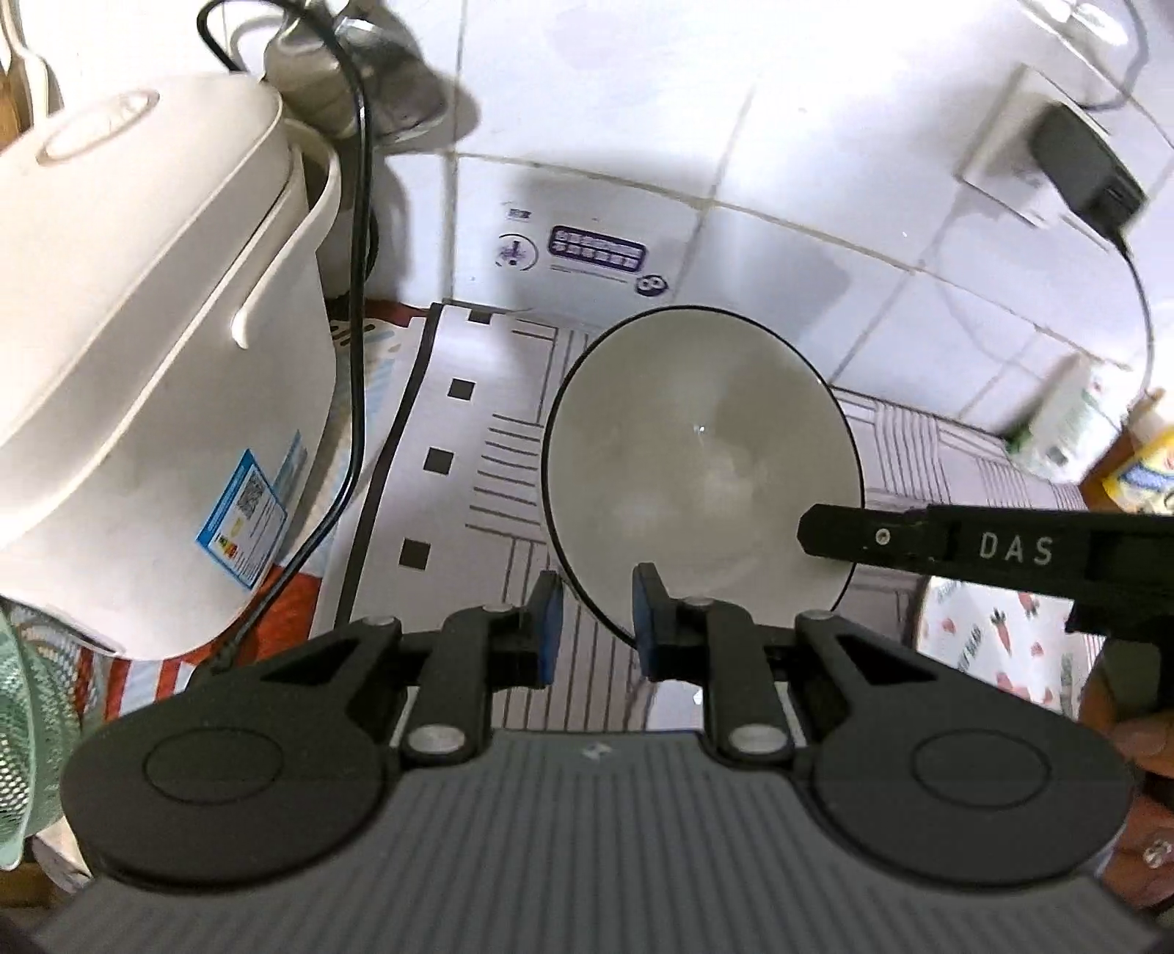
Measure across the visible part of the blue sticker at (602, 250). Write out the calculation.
Actual size ~ 6.1 cm
Edge pixels: (549, 238), (644, 260)
Size in pixels = sqrt((644 - 549)**2 + (260 - 238)**2) = 98 px
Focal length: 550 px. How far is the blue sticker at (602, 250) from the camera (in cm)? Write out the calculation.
Depth = focal length * actual size / size in pixels = 550 * 6.1 / 98 = 34.2 cm
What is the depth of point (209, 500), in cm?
17.1
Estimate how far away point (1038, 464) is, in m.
0.39
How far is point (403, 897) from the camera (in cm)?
3.5
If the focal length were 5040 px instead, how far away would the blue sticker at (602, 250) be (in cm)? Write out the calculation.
Depth = focal length * actual size / size in pixels = 5040 * 6.1 / 98 = 313.7 cm
